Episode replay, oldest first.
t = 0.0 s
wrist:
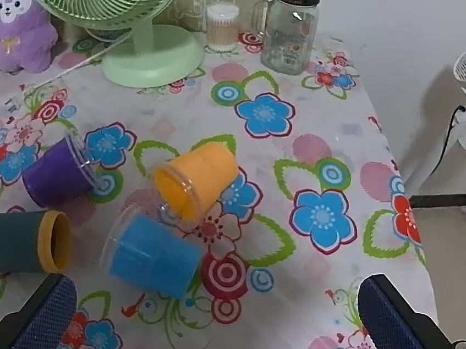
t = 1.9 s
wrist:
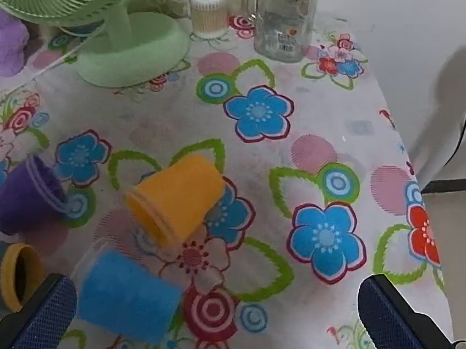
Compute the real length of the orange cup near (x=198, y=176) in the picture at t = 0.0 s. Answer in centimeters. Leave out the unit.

9.3

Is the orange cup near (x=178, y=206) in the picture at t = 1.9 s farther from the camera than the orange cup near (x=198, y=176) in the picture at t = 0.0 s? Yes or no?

No.

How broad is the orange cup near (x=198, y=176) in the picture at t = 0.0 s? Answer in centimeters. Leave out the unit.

6.0

